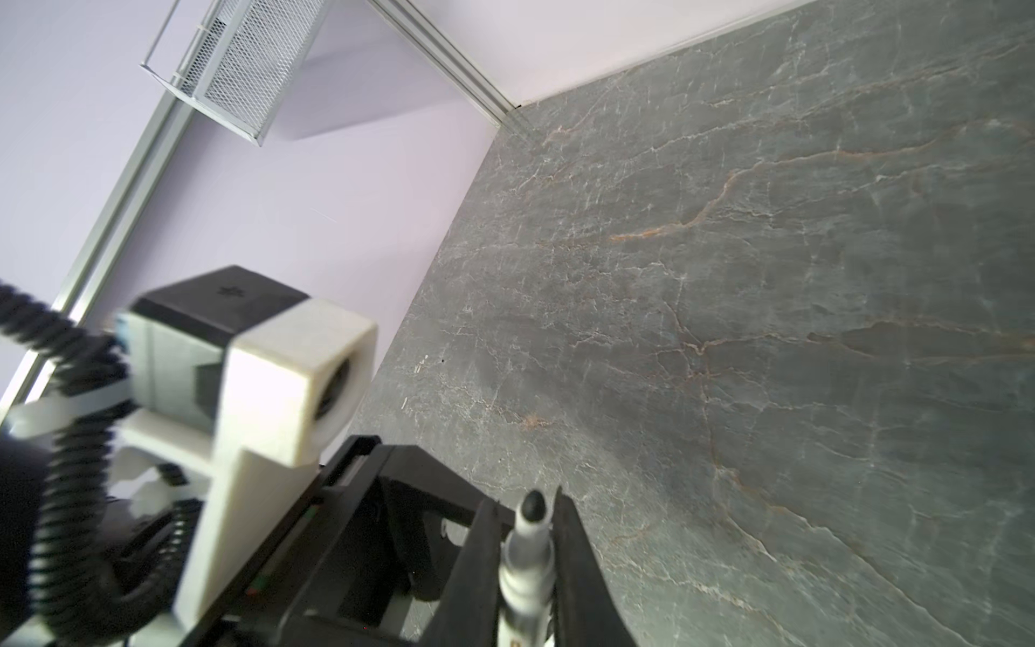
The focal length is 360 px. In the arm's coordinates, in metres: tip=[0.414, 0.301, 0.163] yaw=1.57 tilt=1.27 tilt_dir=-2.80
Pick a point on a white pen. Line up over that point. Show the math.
White pen: pixel (524, 561)
Going straight down, the gripper lands at: (741, 556)
Gap right in the image ≈ 0.013 m (as if seen from straight overhead; perspective puts the point's pixel left of the landing spot)
Gap up in the image ≈ -0.010 m
Image right, in the arm's axes = (cos(yaw), sin(yaw)) = (cos(1.57), sin(1.57)) = (0.001, 1.000)
Image up, in the arm's axes = (-sin(yaw), cos(yaw)) = (-1.000, 0.001)
Move = gap right × image right + gap up × image up = 0.013 × (0.001, 1.000) + (-0.010) × (-1.000, 0.001) = (0.010, 0.013) m
New position = tip + move = (0.414, 0.301) + (0.010, 0.013) = (0.424, 0.314) m
Distance to move = √(0.010² + 0.013²) = 0.016 m
Lined up to begin with (within 0.02 m)? 0.016 < 0.02, so yes
